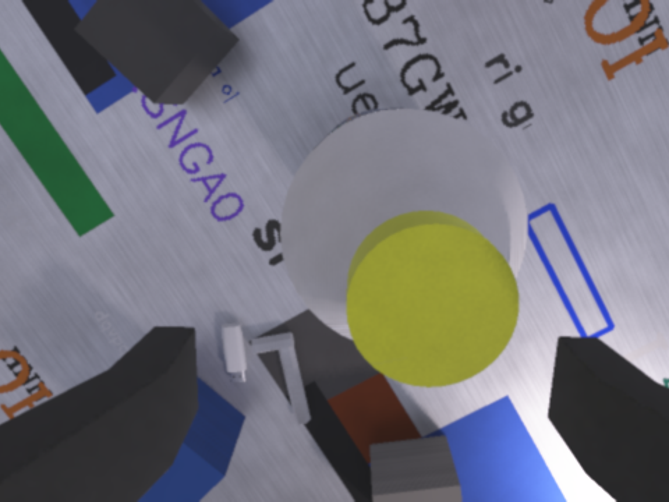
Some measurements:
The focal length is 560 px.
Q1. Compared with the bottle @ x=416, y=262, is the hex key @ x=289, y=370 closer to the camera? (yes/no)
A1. No.

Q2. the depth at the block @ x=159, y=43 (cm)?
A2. Roughly 22.8cm.

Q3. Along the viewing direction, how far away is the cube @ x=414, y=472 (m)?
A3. Roughly 0.288m.

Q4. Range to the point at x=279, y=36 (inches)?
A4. Roughly 10.5in.

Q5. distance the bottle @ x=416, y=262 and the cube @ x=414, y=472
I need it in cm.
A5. Roughly 22.5cm.

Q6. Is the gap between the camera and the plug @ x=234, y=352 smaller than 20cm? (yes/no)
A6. No.

